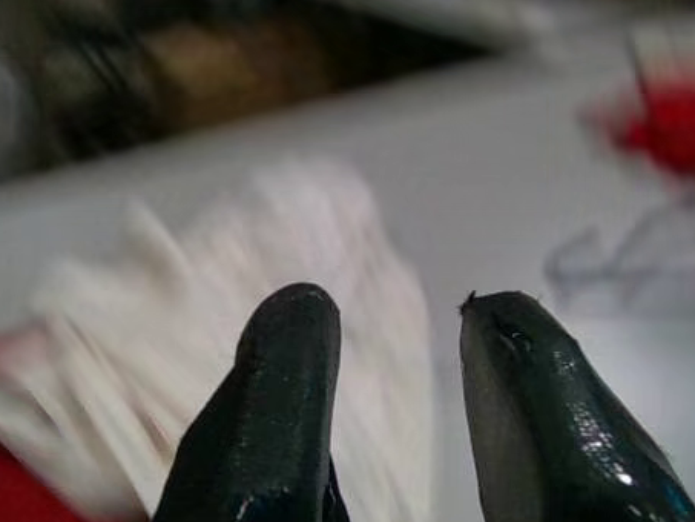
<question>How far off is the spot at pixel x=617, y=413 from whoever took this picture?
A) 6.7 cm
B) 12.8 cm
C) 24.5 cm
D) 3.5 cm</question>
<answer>A) 6.7 cm</answer>
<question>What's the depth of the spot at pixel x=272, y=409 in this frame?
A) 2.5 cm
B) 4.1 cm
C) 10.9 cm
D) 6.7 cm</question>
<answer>D) 6.7 cm</answer>
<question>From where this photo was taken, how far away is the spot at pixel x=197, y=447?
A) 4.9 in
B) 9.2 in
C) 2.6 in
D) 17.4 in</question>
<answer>C) 2.6 in</answer>
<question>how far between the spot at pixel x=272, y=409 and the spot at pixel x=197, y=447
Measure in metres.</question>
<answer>0.009 m</answer>
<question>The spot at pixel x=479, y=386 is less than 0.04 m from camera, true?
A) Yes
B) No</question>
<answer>B) No</answer>
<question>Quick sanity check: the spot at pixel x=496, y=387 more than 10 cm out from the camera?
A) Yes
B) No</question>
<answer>B) No</answer>
